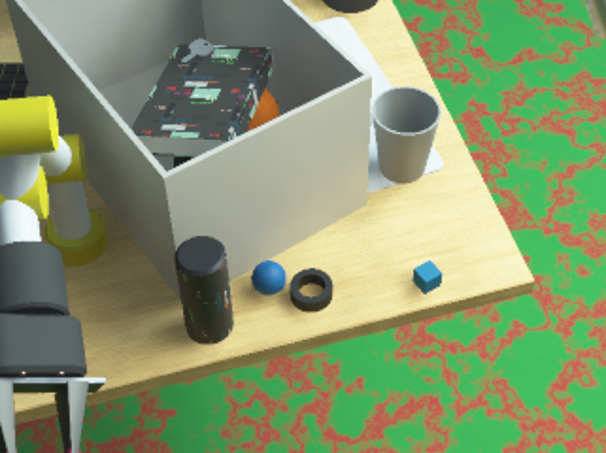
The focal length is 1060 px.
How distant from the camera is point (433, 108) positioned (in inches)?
51.57

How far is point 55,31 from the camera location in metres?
1.359

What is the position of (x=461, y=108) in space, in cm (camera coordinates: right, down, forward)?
(37.6, -28.0, 248.7)

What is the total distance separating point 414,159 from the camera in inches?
51.56

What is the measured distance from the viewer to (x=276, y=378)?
203.8 centimetres

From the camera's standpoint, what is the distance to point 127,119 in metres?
1.433

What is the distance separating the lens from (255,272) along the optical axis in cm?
123.0

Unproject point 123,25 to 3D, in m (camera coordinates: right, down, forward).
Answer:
(-0.236, -0.266, 1.416)

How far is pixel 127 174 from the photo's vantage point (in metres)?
1.188

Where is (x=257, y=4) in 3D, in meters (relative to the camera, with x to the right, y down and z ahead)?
(-0.057, -0.276, 1.316)

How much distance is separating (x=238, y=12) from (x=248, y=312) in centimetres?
40.1

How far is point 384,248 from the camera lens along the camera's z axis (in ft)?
4.235

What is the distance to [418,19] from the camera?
106.15 inches
